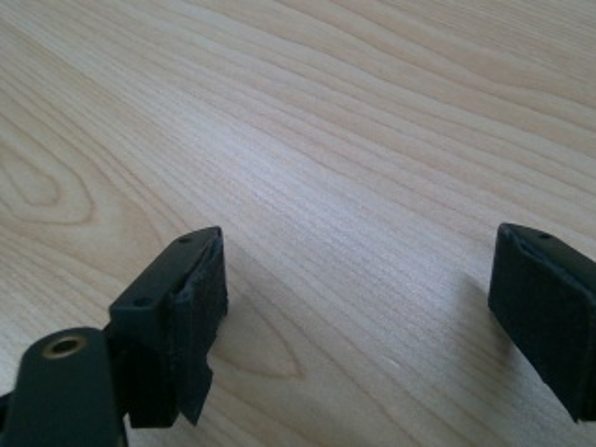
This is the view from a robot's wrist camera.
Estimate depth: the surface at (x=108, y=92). 5.9 in
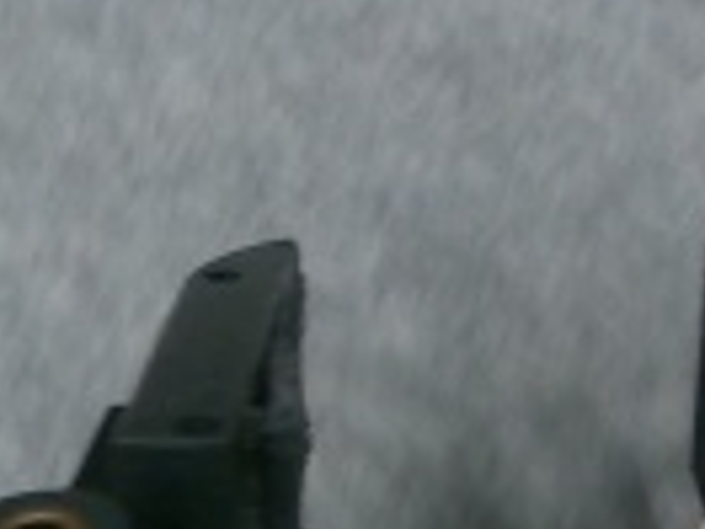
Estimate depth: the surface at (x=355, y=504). 5.1 in
